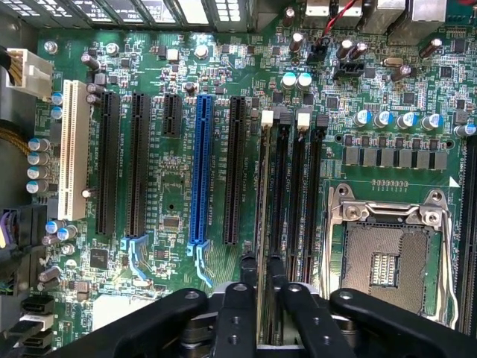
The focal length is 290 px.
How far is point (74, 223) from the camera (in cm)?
19.3
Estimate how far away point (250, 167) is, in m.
0.184
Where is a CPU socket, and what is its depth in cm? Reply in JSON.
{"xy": [387, 260], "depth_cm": 17.8}
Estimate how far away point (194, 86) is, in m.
0.185
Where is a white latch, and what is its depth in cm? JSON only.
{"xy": [266, 115], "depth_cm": 16.5}
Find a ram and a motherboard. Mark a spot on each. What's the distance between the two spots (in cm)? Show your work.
Ram: at (263, 193), depth ≈ 18.0 cm
Motherboard: at (171, 217), depth ≈ 18.8 cm
Gap across the image ≈ 6.0 cm
Depth gap = 18.8 − 18.0 = 0.8 cm
Total distance = √(gap across the image² + depth gap²) = √(6.0² + 0.8²) = 6.1 cm
